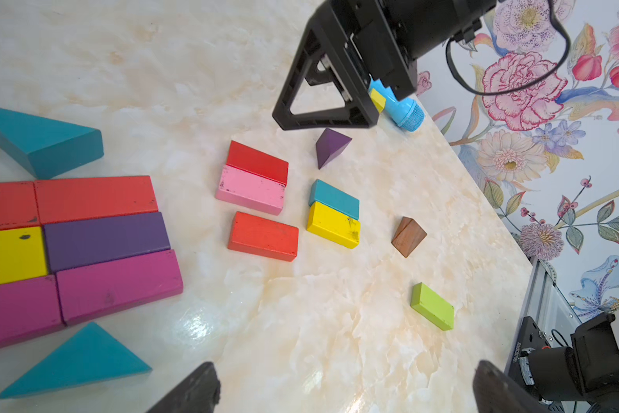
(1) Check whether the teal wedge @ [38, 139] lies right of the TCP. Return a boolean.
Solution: False
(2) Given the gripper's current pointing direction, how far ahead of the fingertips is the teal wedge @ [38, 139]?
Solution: About 10.7cm
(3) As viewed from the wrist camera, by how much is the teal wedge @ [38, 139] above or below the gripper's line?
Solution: 6.0cm up
